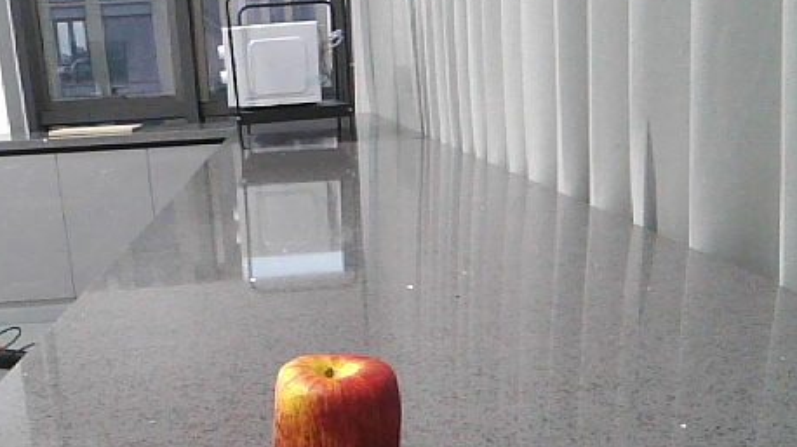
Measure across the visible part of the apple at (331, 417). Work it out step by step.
Actual size ≈ 6.2 cm
Opposite edges: (273, 414), (398, 422)
Size in pixels = √((398 - 273)² + (422 - 414)²) = 125 px
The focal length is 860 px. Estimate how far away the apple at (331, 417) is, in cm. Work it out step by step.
Depth = focal length · actual size / size in pixels = 860 · 6.2 / 125 = 42.7 cm
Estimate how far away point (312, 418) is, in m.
0.41
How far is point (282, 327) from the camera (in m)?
0.74
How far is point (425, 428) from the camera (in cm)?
51.3
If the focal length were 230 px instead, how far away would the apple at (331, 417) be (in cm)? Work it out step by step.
Depth = focal length · actual size / size in pixels = 230 · 6.2 / 125 = 11.4 cm
